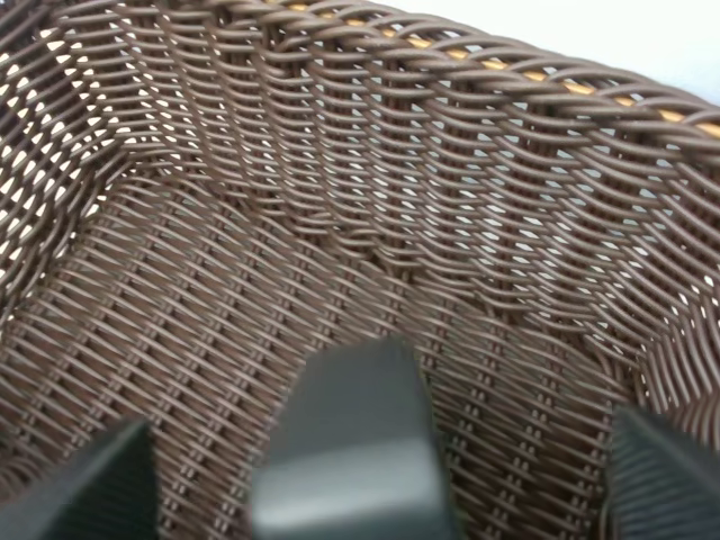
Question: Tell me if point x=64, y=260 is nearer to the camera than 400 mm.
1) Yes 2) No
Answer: 1

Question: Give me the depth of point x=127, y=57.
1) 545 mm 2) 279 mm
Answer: 2

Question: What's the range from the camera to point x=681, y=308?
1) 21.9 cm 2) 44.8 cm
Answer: 1

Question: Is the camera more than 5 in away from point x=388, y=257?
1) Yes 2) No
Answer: 1

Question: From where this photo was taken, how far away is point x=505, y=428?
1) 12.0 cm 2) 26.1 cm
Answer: 2

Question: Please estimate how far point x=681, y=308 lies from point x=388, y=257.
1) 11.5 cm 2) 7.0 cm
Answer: 1

